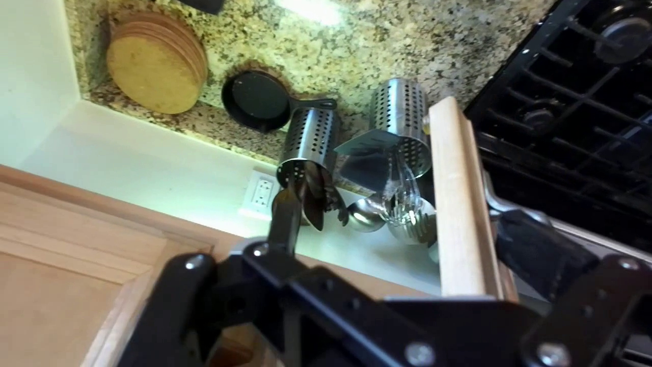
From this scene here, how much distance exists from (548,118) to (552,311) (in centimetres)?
81.9

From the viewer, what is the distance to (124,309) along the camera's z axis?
29.1 cm

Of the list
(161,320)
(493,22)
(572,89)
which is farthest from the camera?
(572,89)

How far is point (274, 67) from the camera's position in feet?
2.545

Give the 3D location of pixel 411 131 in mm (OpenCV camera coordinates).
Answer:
(146, -93, 653)

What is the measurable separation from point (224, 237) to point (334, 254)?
39.6cm

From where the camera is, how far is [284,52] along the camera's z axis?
0.749m

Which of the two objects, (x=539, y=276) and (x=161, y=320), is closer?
(x=161, y=320)

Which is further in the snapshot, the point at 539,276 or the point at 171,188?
the point at 171,188

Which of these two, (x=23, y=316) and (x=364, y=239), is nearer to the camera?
(x=23, y=316)

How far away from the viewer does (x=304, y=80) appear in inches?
31.10

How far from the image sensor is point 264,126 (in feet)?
2.840

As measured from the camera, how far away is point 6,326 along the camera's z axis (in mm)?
266

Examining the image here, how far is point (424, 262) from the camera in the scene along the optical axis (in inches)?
31.72

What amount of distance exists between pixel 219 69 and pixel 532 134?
2.273ft

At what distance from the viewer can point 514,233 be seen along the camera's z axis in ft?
0.480

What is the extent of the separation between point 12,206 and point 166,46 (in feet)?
1.524

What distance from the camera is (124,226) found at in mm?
327

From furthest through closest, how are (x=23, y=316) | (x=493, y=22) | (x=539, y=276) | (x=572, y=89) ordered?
(x=572, y=89) > (x=493, y=22) > (x=23, y=316) > (x=539, y=276)

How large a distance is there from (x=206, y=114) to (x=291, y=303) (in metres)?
0.822

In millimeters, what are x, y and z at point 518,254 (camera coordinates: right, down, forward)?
(73, 27, 143)

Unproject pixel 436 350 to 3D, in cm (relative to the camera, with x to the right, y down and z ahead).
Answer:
(2.0, 3.1, 7.0)

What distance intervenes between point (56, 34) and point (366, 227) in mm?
638
